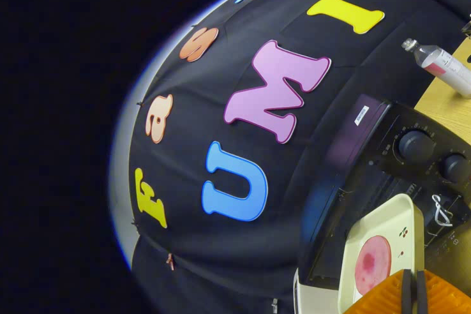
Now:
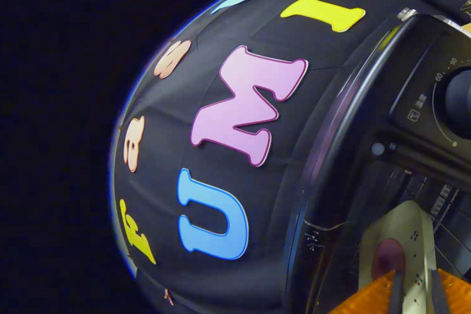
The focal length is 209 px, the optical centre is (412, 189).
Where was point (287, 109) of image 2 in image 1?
[311, 99]
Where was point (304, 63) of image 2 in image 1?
[328, 61]
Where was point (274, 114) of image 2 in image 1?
[300, 102]
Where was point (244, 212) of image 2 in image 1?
[266, 180]
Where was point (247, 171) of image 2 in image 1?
[272, 147]
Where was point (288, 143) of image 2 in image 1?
[310, 127]
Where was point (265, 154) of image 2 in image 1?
[290, 134]
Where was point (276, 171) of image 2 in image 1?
[297, 149]
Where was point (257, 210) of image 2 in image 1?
[276, 180]
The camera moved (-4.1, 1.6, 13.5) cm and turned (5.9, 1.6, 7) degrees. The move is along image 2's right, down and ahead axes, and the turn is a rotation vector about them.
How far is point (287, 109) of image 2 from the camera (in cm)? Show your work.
Match in image 1: (311, 99)
Lens distortion: too large to triangulate
Estimated depth ≈ 47.4 cm
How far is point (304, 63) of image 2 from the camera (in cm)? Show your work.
Match in image 1: (328, 61)
Lens distortion: too large to triangulate
Estimated depth ≈ 44.4 cm
